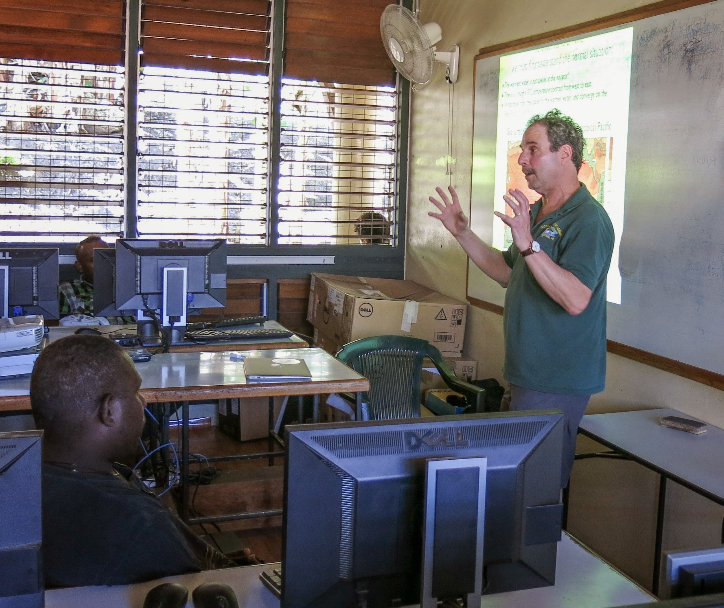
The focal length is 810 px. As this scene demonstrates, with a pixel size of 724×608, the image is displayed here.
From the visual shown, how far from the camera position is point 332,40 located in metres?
5.23

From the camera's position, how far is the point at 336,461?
1.29 m

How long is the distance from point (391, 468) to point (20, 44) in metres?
4.26

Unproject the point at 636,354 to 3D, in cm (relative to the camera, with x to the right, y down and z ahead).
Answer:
(107, 20, 322)

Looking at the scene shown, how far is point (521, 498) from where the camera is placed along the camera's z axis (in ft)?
4.62

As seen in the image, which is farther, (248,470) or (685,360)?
(248,470)

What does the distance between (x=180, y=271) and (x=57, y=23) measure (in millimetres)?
2085

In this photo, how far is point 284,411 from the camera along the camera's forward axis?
447cm

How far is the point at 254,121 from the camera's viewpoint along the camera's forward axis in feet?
16.8

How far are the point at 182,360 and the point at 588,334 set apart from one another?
5.33 feet

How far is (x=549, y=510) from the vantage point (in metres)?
1.44

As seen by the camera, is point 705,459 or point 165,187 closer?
point 705,459

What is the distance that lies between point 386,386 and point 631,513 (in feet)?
3.89

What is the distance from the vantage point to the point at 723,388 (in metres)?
2.82

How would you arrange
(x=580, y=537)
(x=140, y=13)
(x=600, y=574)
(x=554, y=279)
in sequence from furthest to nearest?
(x=140, y=13), (x=580, y=537), (x=554, y=279), (x=600, y=574)

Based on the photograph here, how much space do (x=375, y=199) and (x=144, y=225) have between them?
5.03 feet

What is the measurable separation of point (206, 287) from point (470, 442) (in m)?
2.54

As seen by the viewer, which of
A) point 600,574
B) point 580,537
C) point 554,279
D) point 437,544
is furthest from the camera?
point 580,537

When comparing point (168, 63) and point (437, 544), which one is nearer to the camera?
point (437, 544)

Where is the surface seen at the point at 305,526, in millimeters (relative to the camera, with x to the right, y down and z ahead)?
(-89, 350, 1290)

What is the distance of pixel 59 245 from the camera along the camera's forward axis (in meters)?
4.79

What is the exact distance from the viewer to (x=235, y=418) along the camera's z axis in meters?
4.62

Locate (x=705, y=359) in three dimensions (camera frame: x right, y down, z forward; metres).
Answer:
(1.20, 0.19, 2.89)
